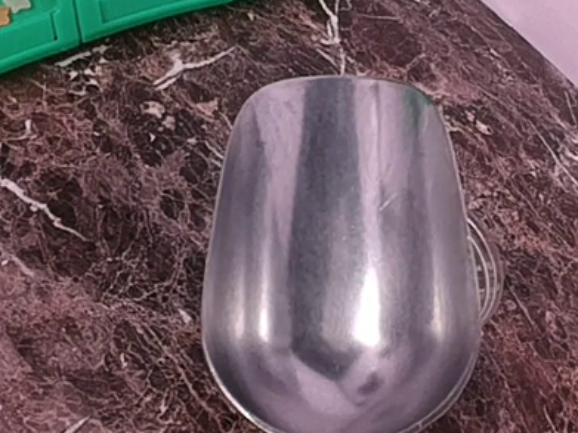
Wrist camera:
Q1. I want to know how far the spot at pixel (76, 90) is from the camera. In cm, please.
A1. 30.8 centimeters.

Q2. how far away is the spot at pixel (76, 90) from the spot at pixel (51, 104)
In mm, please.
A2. 19 millimeters.

